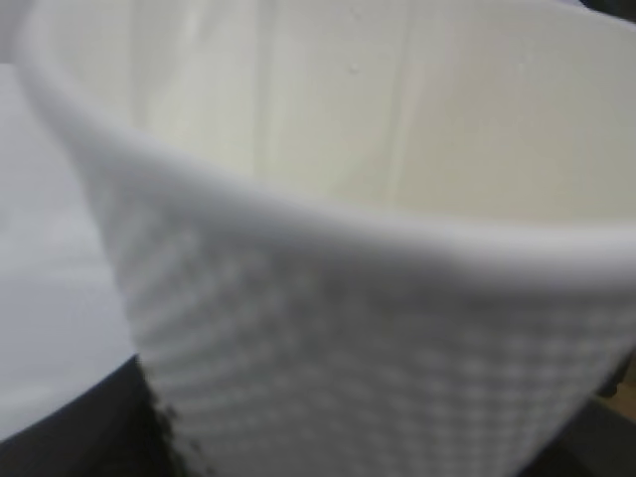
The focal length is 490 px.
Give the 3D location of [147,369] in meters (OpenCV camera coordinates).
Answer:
(-0.032, 0.027, 0.091)

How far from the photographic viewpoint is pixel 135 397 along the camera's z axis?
0.268 ft

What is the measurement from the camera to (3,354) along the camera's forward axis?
20.4cm

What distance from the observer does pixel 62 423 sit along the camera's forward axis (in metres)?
0.074

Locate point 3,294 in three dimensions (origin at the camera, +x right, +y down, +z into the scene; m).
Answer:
(-0.148, 0.033, 0.229)

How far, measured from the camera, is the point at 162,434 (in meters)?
0.083

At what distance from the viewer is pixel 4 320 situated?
0.218m

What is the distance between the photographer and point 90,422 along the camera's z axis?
0.074 m

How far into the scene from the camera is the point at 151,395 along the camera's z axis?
0.083 meters

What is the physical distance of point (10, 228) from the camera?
10.33 inches

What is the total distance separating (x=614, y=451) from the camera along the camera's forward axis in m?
0.065
